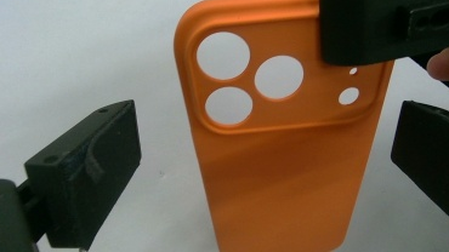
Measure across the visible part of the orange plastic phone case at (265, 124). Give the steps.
True span ≈ 6.8 cm
Edge pixels: (191, 131), (379, 114)
Span in pixels = √((379 − 191)² + (131 − 114)²) = 189 px
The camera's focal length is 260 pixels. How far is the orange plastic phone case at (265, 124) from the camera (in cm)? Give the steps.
Distance from the camera = focal length × true span / span in pixels = 260 × 6.8 / 189 = 9.4 cm
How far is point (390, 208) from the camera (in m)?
0.246
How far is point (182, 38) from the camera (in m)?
0.080
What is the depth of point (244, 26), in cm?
7.9
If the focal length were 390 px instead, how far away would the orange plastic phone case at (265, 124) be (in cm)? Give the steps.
Distance from the camera = focal length × true span / span in pixels = 390 × 6.8 / 189 = 14.0 cm
